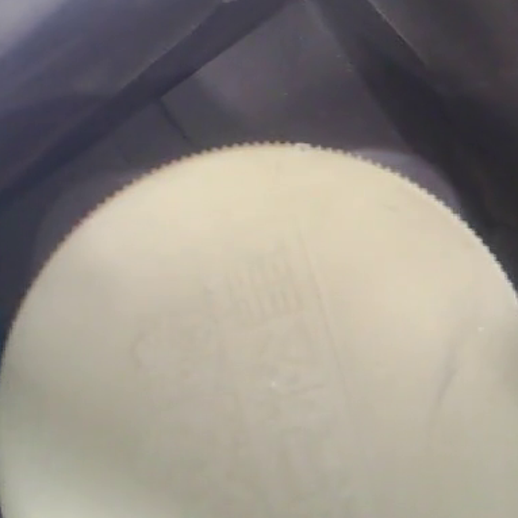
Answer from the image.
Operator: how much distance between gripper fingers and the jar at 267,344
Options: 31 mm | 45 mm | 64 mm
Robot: 31 mm
